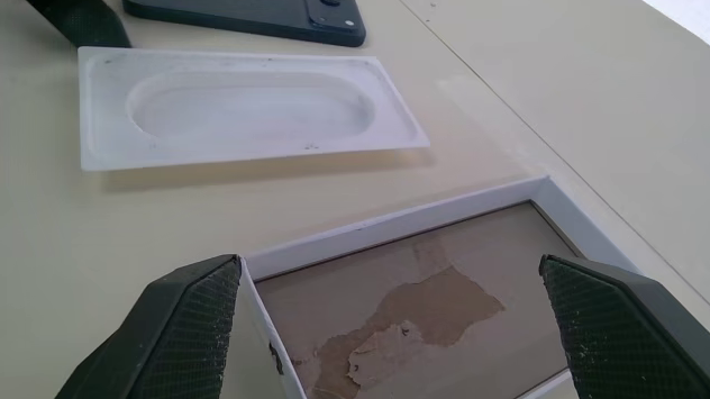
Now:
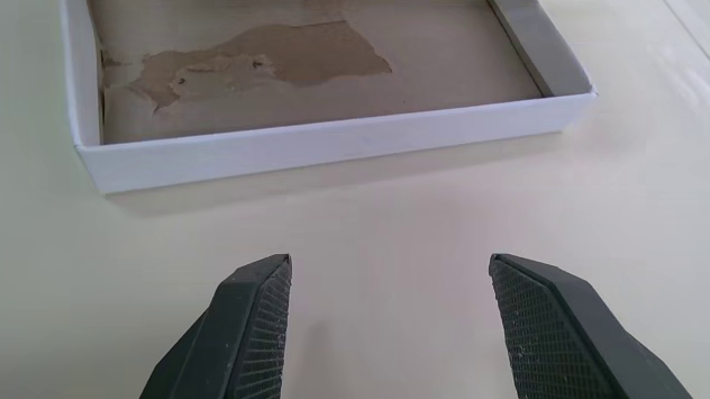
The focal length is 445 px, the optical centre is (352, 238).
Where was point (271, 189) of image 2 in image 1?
hidden
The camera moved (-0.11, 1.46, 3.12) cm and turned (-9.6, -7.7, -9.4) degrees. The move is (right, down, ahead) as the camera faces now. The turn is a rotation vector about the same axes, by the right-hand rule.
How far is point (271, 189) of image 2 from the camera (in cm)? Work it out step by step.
Same point in image 1: hidden, so can't triangulate
Depth: about 14.9 cm
